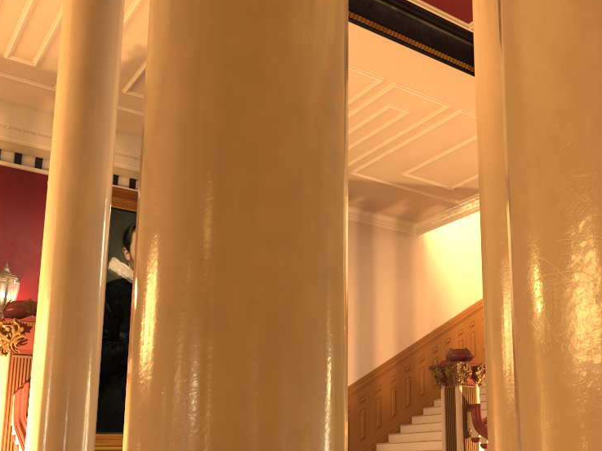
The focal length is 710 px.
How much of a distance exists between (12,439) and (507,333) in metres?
4.21

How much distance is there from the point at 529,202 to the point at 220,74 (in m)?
0.75

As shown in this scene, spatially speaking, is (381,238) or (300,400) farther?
(381,238)

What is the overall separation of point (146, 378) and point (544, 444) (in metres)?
0.73

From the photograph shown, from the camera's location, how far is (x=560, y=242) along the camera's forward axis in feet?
1.46

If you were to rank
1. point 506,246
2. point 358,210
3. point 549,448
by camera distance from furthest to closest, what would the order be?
point 358,210
point 506,246
point 549,448

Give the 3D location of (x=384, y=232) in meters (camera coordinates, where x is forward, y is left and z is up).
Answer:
(12.29, -1.45, -0.12)

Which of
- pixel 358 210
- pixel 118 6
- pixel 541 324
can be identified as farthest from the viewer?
pixel 358 210

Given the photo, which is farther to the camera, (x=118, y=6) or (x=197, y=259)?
(x=118, y=6)

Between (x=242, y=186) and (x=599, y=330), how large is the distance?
2.46 ft

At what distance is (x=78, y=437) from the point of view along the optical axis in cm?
389

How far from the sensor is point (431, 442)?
32.5 feet

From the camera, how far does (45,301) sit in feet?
13.5

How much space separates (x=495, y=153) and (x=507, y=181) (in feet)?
3.85

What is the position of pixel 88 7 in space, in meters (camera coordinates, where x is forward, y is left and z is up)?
(4.68, 1.26, 1.28)

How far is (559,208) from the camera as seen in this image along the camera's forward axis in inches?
17.8

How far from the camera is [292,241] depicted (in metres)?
1.08

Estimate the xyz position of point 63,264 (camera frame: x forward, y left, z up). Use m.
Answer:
(4.15, 1.31, -0.23)

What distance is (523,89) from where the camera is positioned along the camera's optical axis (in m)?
0.52

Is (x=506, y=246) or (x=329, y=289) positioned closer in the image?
(x=329, y=289)

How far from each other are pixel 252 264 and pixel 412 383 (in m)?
11.1

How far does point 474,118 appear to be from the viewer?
29.3ft

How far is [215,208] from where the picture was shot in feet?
3.55
